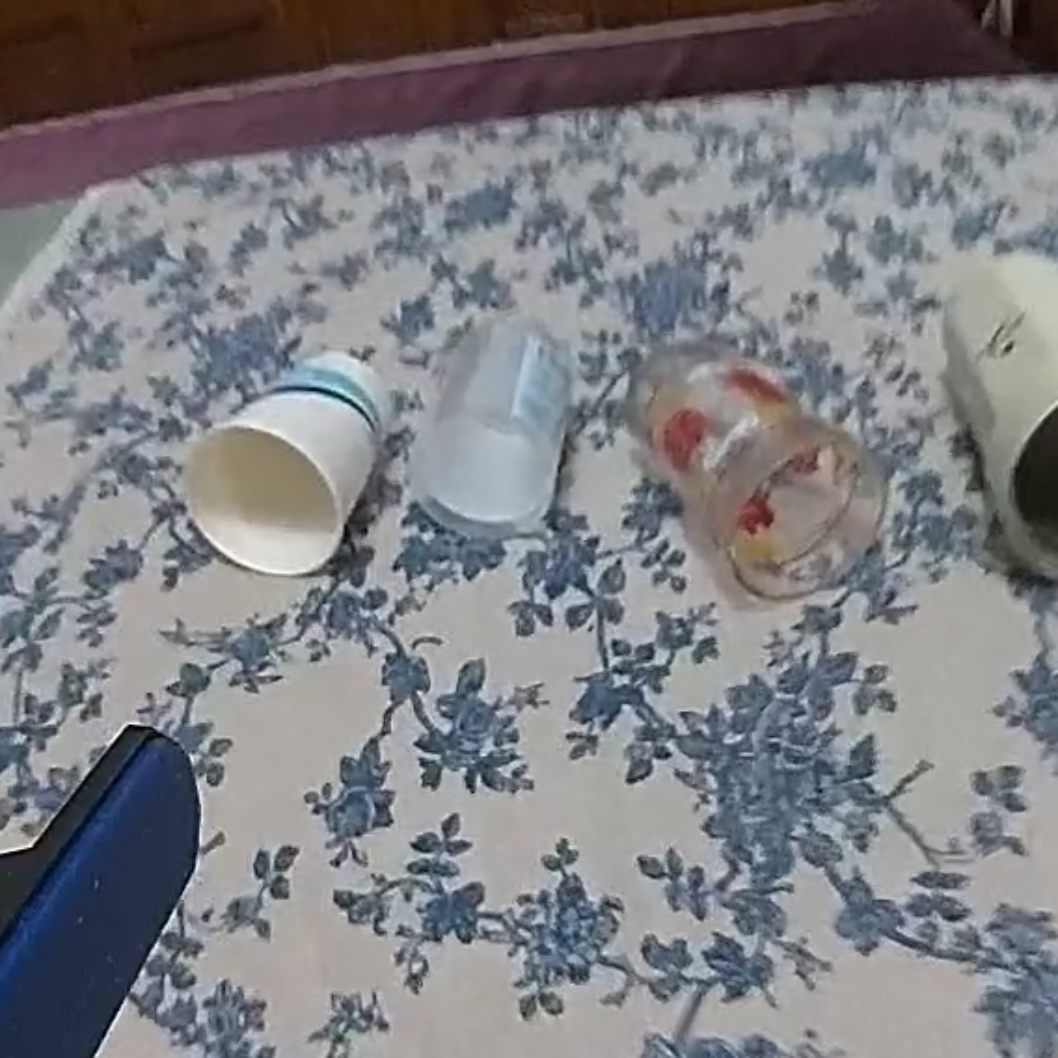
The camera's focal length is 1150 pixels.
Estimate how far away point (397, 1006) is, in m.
0.288
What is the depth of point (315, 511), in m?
0.427
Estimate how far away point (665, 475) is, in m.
0.438
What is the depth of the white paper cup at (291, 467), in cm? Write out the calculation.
Actual size ≈ 6.5 cm
Edges: (249, 402), (341, 544)
Size in the image = sqrt((341 - 249)^2 + (544 - 402)^2) = 169 px
Distance from the camera = focal length * actual size / size in the image = 1150 * 6.5 / 169 = 44.2 cm
